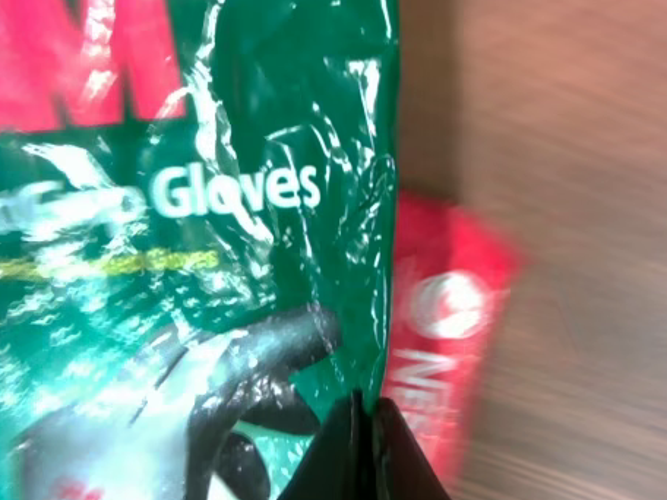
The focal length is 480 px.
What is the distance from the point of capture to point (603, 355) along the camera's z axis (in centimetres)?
11.6

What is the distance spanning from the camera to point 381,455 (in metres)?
0.069

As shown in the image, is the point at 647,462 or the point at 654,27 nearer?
the point at 654,27

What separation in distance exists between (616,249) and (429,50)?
6.5cm

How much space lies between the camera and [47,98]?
0.112m

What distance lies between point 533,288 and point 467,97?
49 mm

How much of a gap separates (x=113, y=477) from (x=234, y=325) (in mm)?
58

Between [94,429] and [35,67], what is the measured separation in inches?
3.64

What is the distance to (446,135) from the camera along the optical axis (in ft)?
0.354

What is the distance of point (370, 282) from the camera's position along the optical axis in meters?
0.112

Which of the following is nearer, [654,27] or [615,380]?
[654,27]

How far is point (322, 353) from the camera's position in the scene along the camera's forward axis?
0.117 m

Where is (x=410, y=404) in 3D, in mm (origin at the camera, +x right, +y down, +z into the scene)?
(20, 40, 122)

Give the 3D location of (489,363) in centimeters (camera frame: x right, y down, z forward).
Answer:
(4.0, 2.9, 12.0)

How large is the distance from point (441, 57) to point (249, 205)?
5.5cm

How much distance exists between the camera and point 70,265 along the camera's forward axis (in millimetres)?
121

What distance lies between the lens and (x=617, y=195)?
0.106 meters

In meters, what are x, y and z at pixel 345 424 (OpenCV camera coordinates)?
(0.002, 0.029, 0.079)

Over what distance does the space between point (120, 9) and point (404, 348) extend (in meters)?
0.101

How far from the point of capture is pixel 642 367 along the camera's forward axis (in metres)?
0.115
